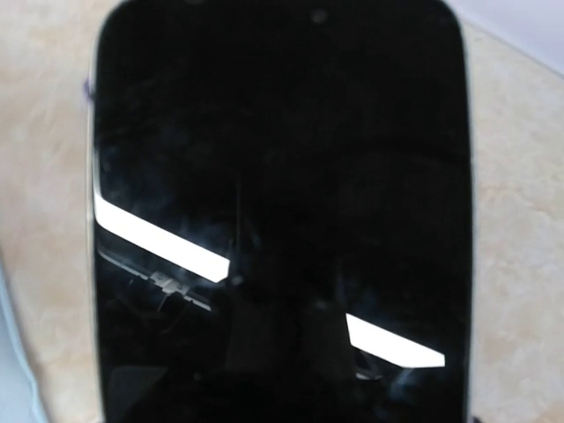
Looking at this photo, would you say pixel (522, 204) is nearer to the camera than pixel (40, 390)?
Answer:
No.
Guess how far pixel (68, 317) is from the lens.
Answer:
26.5 cm.
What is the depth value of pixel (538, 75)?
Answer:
49.0 cm.
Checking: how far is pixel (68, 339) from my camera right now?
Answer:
25.9 cm.
